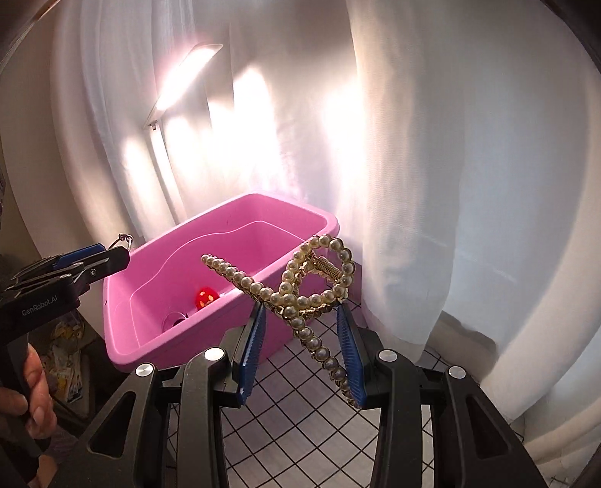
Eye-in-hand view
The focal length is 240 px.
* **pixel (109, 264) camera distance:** 13 centimetres
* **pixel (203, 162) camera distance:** 54 centimetres
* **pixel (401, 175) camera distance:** 18 centimetres
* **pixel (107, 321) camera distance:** 22 centimetres
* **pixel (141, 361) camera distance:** 18 centimetres
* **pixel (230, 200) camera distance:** 46 centimetres
